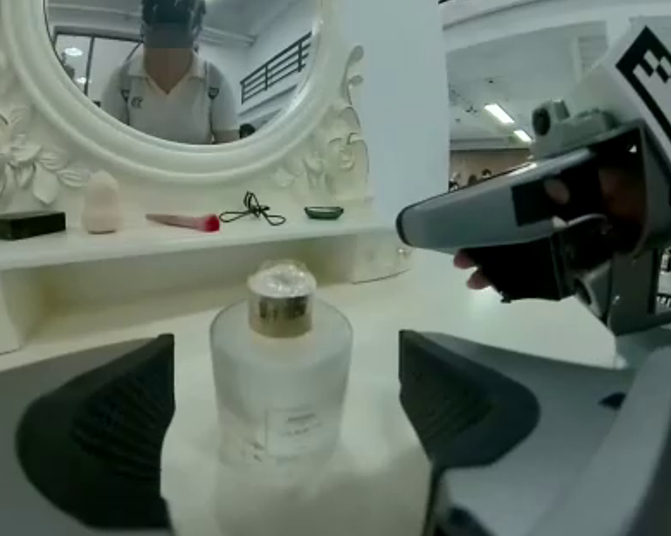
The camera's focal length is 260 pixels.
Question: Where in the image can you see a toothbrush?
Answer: not found

Question: how far away is the makeup brush from the camera in this shot
(Unit: cm)
Answer: approx. 22.8 centimeters

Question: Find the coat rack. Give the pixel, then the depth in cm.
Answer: not found

Question: How distant is the point at (x=506, y=59) from the point at (x=380, y=383)? (Unit: cm)
Answer: approx. 345.2 centimeters

Question: the point at (x=401, y=6) further from lens than the point at (x=447, y=242)
Answer: yes

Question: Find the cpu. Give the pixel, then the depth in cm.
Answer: not in the image

Question: Estimate how far from the lens the green dish is. (Unit: cm)
Answer: approx. 34.5 centimeters

